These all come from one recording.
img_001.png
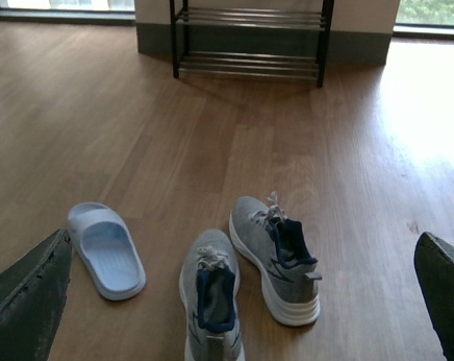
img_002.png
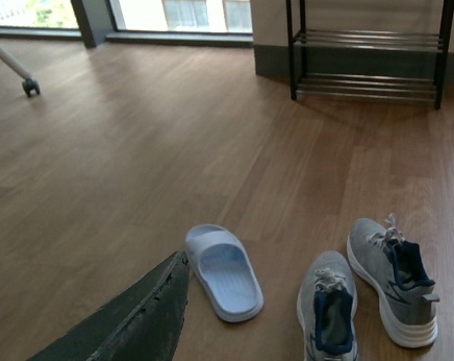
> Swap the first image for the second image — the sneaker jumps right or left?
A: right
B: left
A
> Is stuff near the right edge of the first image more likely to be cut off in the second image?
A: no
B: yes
B
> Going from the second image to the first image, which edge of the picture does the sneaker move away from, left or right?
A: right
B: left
A
